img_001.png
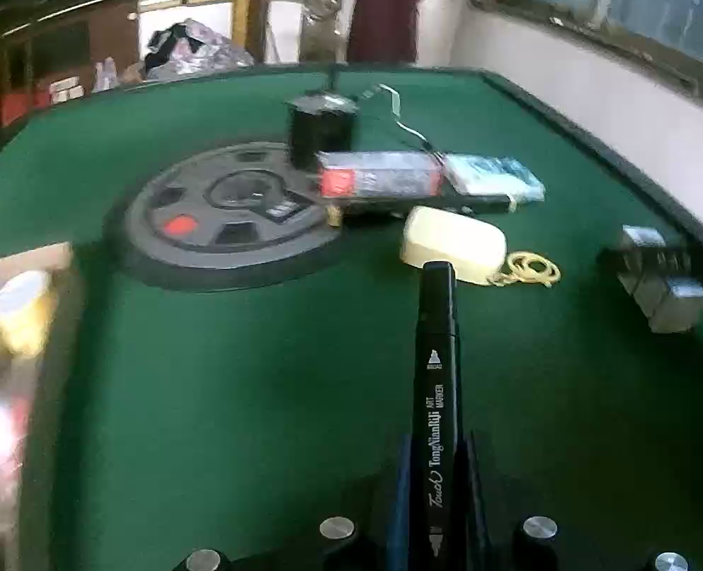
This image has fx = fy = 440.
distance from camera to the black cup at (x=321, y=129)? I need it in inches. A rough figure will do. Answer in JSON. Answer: {"value_in": 13}
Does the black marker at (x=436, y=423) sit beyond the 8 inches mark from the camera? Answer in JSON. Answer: {"value": false}
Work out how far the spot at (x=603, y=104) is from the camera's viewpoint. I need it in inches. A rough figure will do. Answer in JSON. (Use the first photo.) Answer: {"value_in": 45}
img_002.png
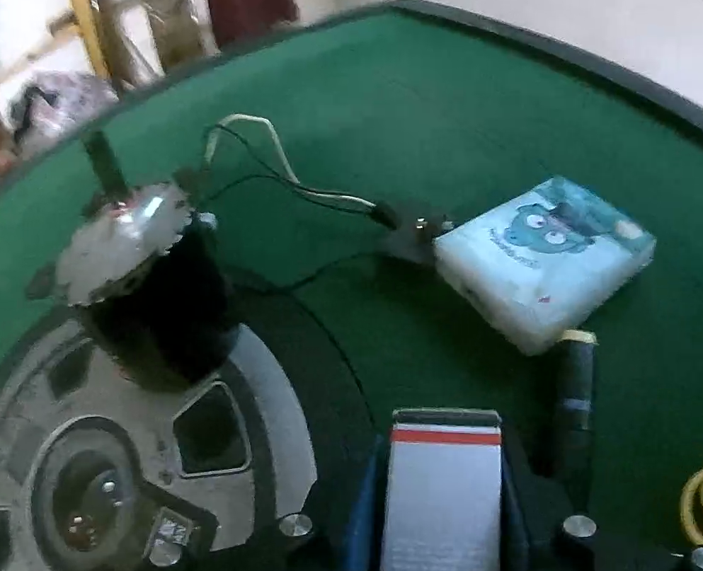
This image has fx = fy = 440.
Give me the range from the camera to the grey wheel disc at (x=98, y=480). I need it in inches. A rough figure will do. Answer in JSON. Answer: {"value_in": 6}
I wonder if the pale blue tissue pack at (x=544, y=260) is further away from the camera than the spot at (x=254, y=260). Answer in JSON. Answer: {"value": false}
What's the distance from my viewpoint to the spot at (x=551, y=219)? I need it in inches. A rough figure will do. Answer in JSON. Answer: {"value_in": 7}
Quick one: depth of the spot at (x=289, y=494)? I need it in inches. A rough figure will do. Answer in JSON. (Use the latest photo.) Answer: {"value_in": 5}
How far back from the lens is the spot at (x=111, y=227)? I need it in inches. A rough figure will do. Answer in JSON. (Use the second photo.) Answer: {"value_in": 6}
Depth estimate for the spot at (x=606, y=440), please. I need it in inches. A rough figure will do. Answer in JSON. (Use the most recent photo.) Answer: {"value_in": 5}
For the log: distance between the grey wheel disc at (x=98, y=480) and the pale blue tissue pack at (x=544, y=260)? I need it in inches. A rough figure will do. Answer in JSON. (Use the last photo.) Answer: {"value_in": 8}
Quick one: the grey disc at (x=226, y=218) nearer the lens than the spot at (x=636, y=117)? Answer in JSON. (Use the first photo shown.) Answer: {"value": true}
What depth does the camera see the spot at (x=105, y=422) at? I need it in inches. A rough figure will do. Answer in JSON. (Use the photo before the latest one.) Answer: {"value_in": 7}
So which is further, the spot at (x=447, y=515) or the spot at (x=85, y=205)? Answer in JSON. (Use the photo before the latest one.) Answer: {"value": "spot at (x=85, y=205)"}
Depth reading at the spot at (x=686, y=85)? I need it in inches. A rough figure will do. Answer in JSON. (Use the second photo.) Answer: {"value_in": 28}
